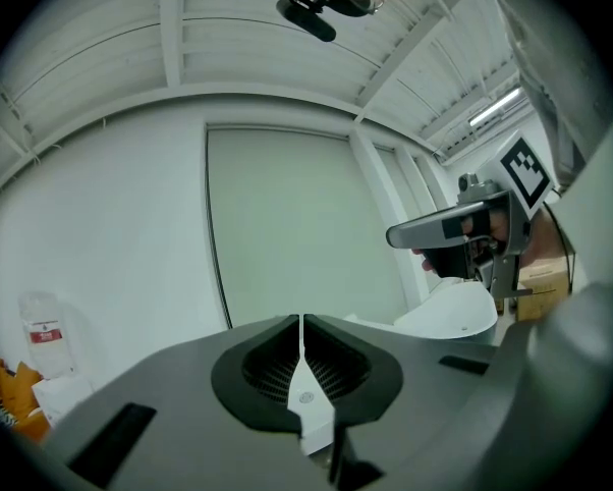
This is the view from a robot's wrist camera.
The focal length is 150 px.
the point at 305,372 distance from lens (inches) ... 24
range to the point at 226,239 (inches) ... 36
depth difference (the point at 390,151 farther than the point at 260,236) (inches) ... 43
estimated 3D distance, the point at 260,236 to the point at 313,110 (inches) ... 58
